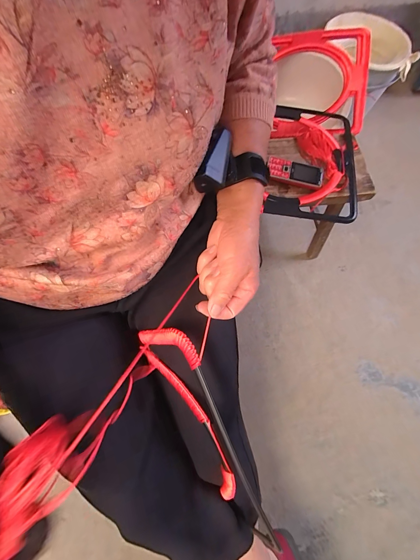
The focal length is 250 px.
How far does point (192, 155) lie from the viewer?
230 millimetres

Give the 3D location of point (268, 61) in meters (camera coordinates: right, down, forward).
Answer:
(0.069, -0.259, 0.302)

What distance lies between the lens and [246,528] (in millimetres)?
395

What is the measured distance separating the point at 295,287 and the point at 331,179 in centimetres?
36.8

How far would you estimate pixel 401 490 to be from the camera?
2.252 feet

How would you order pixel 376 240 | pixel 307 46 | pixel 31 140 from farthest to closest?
pixel 376 240 → pixel 307 46 → pixel 31 140

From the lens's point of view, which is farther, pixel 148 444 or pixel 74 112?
pixel 148 444

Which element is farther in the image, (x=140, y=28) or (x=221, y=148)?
(x=221, y=148)

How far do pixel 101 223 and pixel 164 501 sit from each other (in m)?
0.315

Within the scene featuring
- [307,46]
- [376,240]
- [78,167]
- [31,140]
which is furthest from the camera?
[376,240]

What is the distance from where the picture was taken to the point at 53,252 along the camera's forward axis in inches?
8.55

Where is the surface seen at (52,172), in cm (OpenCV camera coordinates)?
(-11.0, -7.6, 17.8)

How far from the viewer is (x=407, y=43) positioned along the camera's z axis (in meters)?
0.853

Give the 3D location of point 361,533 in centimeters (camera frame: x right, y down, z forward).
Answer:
(39.3, 65.8, 65.8)

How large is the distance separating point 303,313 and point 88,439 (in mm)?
703

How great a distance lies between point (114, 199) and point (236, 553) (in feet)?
1.763

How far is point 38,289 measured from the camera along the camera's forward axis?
0.824 ft

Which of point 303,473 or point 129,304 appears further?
point 303,473

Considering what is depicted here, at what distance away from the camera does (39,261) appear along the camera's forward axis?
218mm

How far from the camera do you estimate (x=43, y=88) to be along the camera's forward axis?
5.71 inches

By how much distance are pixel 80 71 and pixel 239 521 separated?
22.01 inches

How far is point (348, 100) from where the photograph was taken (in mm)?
705

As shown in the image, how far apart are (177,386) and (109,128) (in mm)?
299
